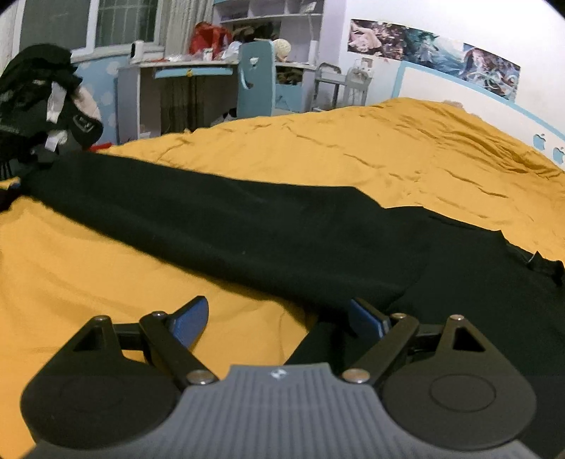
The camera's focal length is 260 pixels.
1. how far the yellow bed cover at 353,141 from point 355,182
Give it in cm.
The distance is about 28.8cm.
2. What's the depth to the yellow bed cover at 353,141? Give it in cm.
The depth is 61.1cm.
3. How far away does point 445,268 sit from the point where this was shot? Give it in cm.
The camera is 23.5cm from point 445,268.
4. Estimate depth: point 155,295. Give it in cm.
It's about 15.1cm away.
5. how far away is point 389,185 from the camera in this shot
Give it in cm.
40.6cm or so.
